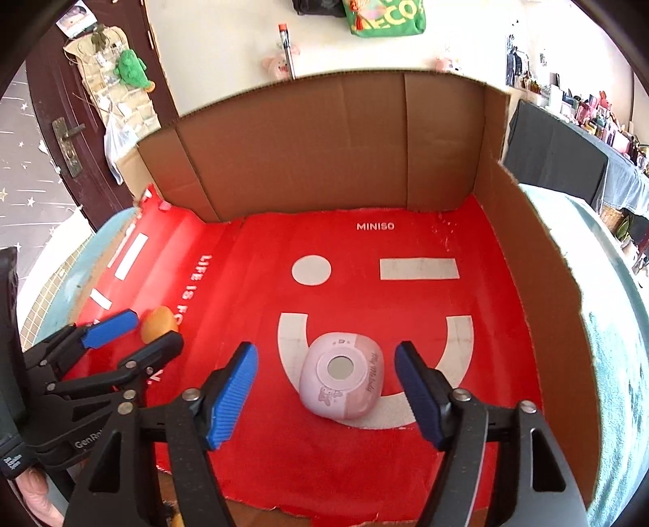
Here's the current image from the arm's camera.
The image puts the surface at (x=439, y=303) at a depth of 16.9 cm.
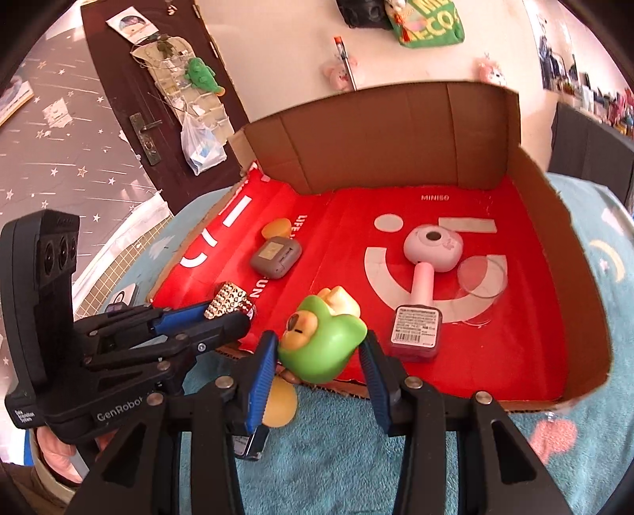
The image puts the surface at (x=444, y=447) at a depth of 4.5 cm.
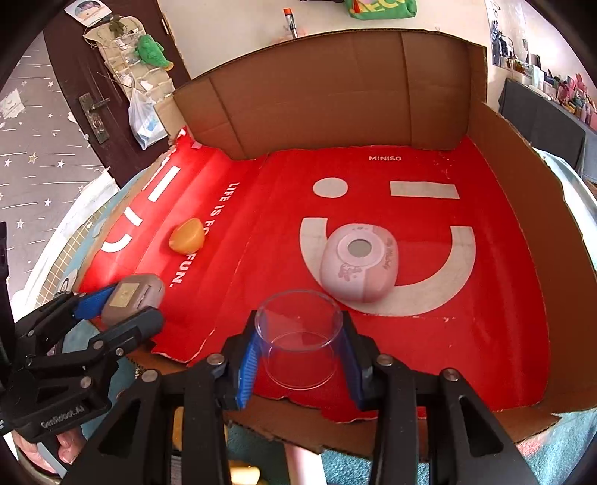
The image puts the surface at (x=272, y=192) at a depth of 21.9 cm.
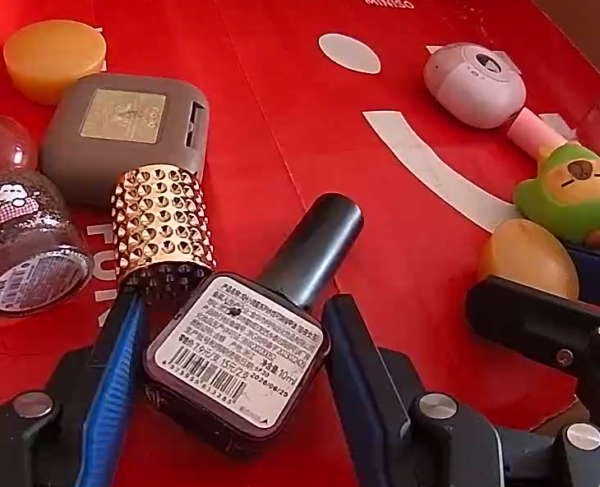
The image puts the surface at (x=305, y=365) at a depth of 11.0 cm.
